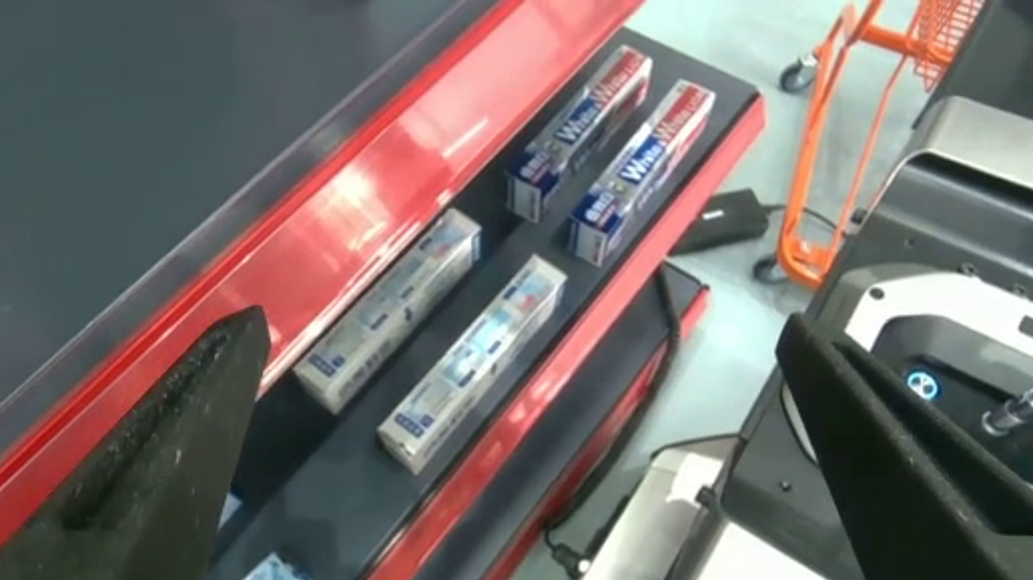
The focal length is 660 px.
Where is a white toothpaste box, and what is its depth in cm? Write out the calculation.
Location: (428, 414)
Edges: (453, 343), (494, 379)
Size in pixels = √((494 − 453)² + (379 − 343)²) = 55 px
Real size ≈ 5.0 cm
Depth = focal length × real size ÷ size in pixels = 660 × 5.0 ÷ 55 = 60.0 cm
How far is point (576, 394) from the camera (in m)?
1.024
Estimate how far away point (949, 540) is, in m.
0.081
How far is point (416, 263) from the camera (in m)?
0.638
